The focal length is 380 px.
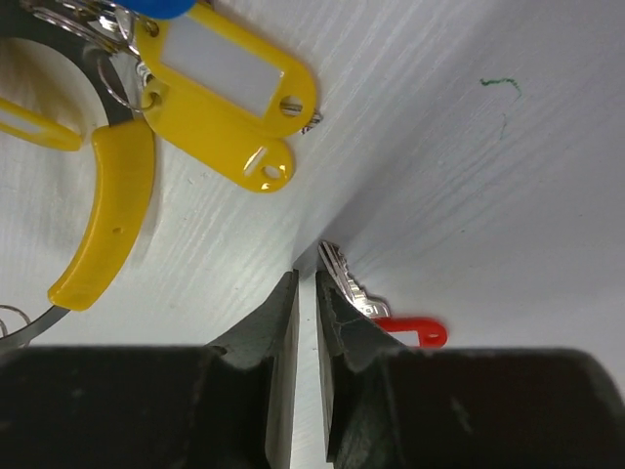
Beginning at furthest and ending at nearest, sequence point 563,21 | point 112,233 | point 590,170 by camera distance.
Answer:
point 112,233 → point 590,170 → point 563,21

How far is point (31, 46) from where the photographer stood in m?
0.107

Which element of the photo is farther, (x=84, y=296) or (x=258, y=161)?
(x=84, y=296)

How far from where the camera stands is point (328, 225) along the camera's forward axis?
0.439 ft

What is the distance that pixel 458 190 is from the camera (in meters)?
0.117

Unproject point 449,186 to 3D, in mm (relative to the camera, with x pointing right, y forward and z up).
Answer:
(42, 116, 15)

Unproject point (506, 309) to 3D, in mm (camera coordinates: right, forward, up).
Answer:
(75, 147, -29)

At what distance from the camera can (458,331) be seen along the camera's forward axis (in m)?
0.160

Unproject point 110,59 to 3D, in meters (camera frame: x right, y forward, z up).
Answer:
(-0.057, 0.106, 0.050)

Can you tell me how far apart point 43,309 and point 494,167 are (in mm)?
225

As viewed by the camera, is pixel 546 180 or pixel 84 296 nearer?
pixel 546 180

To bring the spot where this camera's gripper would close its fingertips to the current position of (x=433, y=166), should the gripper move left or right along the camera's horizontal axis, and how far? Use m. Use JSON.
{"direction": "right", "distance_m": 0.038}

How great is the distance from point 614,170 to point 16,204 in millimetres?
209

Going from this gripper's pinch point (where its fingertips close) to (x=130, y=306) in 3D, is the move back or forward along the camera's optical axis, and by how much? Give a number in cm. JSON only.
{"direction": "forward", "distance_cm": 3.7}

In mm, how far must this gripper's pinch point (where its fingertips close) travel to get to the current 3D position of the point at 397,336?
50

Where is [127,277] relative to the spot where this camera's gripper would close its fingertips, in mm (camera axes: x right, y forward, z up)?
(-82, 22, -2)

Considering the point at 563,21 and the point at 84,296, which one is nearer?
the point at 563,21

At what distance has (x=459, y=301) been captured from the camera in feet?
0.487

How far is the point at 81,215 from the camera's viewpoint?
0.492 ft

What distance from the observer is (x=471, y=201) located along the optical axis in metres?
0.119

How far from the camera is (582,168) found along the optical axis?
0.106 meters

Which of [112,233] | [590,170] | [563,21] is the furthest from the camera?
[112,233]

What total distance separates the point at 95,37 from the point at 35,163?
66 mm

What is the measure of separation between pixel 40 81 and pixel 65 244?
7.5 cm

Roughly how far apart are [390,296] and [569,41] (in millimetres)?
99

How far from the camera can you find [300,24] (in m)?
0.094

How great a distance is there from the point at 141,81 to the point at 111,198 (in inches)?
1.51
